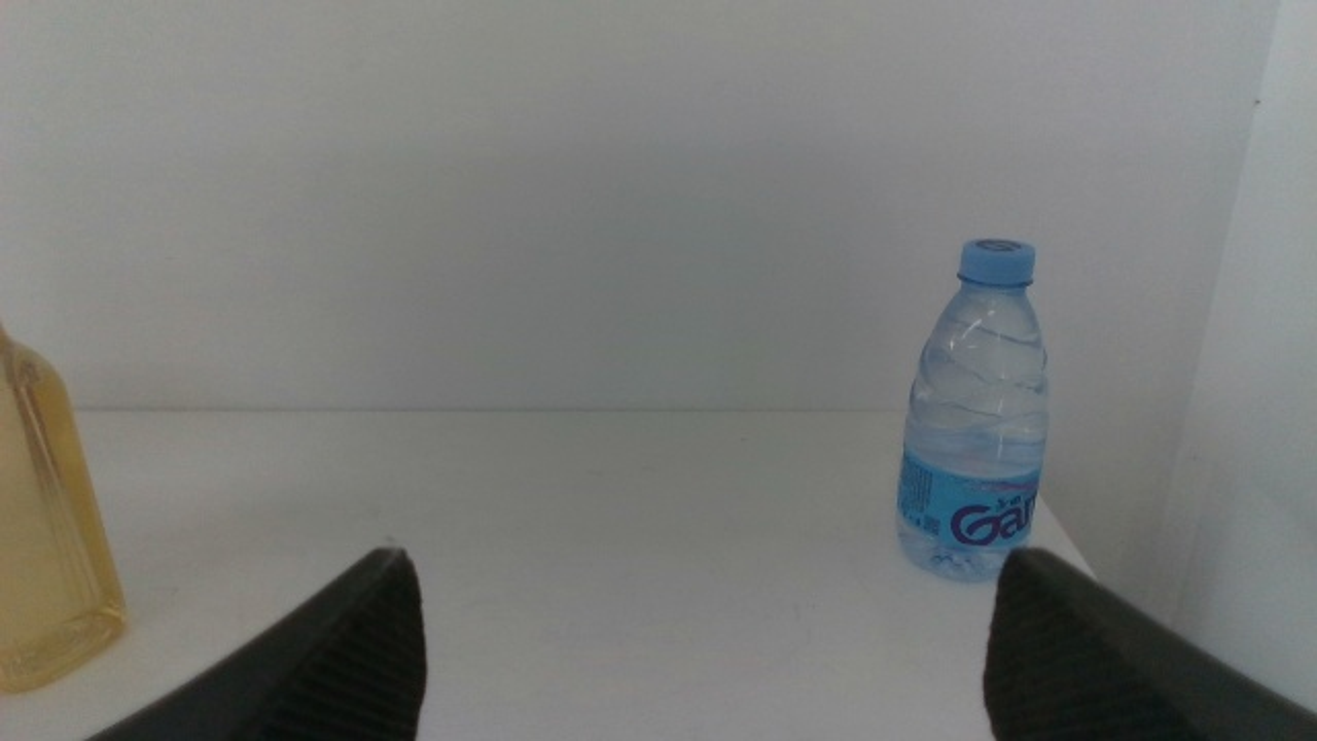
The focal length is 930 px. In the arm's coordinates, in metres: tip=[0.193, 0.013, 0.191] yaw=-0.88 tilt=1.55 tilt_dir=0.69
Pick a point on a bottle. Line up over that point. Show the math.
Bottle: pixel (976, 418)
Spot straight below the gripper: below the image
Gap right in the image ≈ 0.143 m
Gap up in the image ≈ 0.301 m
Image right, in the arm's axes = (cos(yaw), sin(yaw)) = (cos(-0.88), sin(-0.88)) = (0.637, -0.771)
Image up, in the arm's axes = (-sin(yaw), cos(yaw)) = (0.771, 0.637)
Move = gap right × image right + gap up × image up = 0.143 × (0.637, -0.771) + 0.301 × (0.771, 0.637) = (0.323, 0.081) m
Target = tip + move = (0.193, 0.013) + (0.323, 0.081) = (0.516, 0.094) m
Length of the move = √(0.323² + 0.081²) = 0.333 m
Lined up before moving (within 0.02 m)? 0.333 ≥ 0.02, so no
